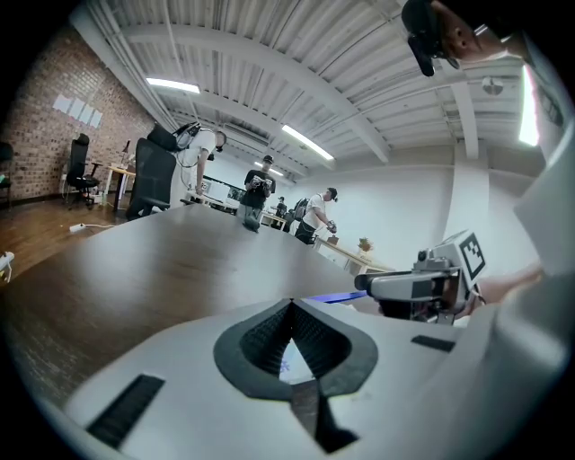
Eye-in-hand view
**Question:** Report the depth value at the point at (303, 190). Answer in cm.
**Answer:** 479.0 cm.

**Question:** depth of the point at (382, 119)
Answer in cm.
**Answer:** 157.8 cm.

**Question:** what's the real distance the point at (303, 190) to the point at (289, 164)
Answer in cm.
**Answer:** 105.1 cm.

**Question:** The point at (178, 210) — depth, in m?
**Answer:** 0.504 m.

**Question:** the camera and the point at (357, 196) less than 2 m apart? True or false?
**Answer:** False.

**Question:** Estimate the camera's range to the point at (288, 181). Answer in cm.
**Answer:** 510.4 cm.

